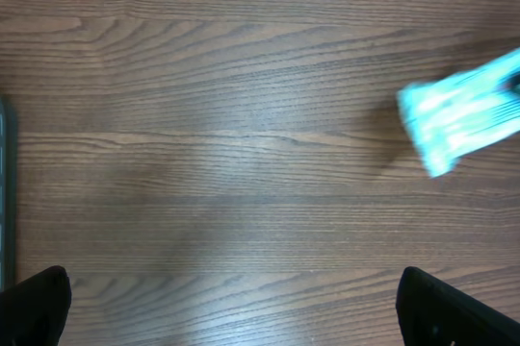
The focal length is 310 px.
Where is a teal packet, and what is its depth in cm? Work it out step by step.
Location: (465, 111)
Edge pixels: (465, 72), (489, 144)
Apparent size = sqrt((489 - 465)**2 + (144 - 72)**2) = 76 px
Physical size ~ 6.9 cm
Distance from the camera = focal length * physical size / apparent size = 310 * 6.9 / 76 = 28.1 cm
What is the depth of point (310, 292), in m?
0.37
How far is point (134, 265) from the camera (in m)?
0.35
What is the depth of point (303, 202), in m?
0.36
